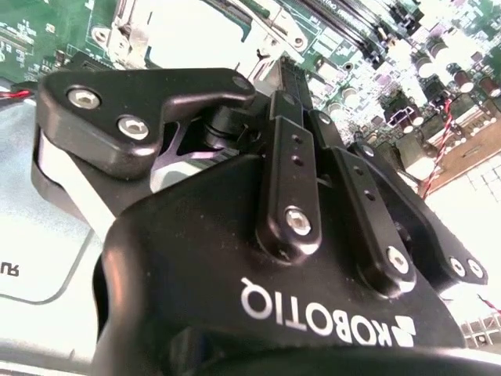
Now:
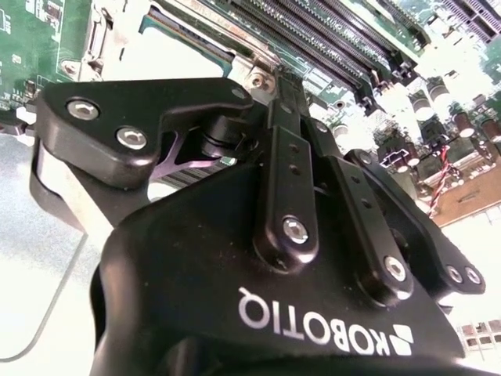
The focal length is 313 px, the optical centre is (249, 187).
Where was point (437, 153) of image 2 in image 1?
[441, 107]
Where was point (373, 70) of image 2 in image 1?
[379, 28]
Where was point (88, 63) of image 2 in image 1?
[118, 28]
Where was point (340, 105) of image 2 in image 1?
[348, 67]
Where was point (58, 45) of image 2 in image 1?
[90, 12]
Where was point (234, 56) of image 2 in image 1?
[252, 18]
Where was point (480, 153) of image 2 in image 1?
[480, 108]
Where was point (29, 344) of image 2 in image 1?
[58, 292]
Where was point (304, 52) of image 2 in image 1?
[316, 12]
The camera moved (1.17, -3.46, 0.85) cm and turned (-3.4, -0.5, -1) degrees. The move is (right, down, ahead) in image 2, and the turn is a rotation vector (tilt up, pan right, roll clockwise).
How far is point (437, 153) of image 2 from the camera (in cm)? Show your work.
Match in image 1: (441, 107)
Lens distortion: small
With the camera's turn undone = (441, 107) rotated by (3.4, 0.5, 1) degrees = (450, 90)
Shift in y = 90 - 153 = -63 px
Pixels from centre = 90 - 187 = -97 px
Depth = (focal length × move down - pixels from centre × move ahead) / shift = (313 × (-3.46) - (-97) × 0.85) / (-63) = (-1082.98 - (-82.45)) / (-63) = -1000.53 / (-63) = 15.9 cm
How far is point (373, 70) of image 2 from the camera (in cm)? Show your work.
Match in image 1: (379, 28)
Lens distortion: small
With the camera's turn undone = (379, 28) rotated by (3.4, 0.5, 1) degrees = (390, 6)
Shift in y = 6 - 70 = -64 px
Pixels from centre = 6 - 187 = -181 px
Depth = (focal length × move down - pixels from centre × move ahead) / shift = (313 × (-3.46) - (-181) × 0.85) / (-64) = (-1082.98 - (-153.85)) / (-64) = -929.13 / (-64) = 14.5 cm
